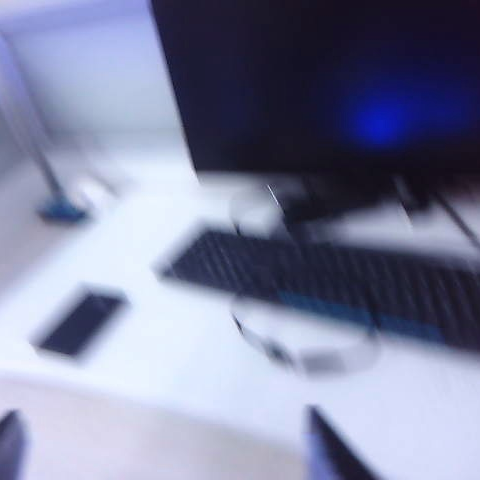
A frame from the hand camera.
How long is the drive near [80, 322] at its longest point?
approximately 11.0 cm

